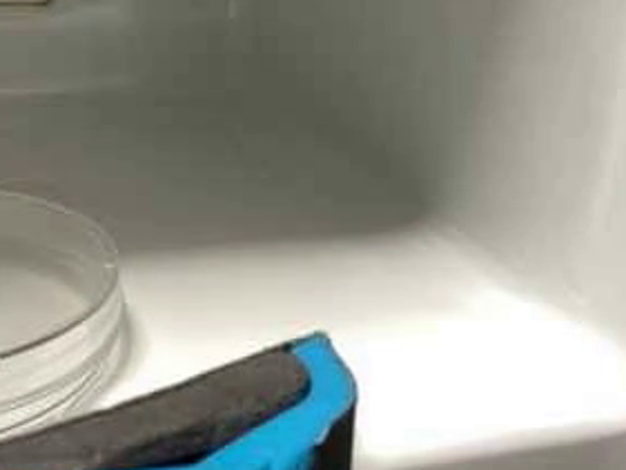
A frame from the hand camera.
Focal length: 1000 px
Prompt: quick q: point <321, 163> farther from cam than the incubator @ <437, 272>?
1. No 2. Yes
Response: 2.

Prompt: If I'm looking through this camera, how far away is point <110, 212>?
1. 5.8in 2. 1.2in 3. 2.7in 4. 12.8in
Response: 4.

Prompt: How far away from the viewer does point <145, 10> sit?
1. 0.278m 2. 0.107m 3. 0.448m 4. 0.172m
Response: 3.

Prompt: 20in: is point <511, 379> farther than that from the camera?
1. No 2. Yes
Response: 1.

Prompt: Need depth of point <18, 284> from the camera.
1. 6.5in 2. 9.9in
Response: 2.

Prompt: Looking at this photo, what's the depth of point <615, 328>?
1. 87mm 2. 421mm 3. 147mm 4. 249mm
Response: 4.

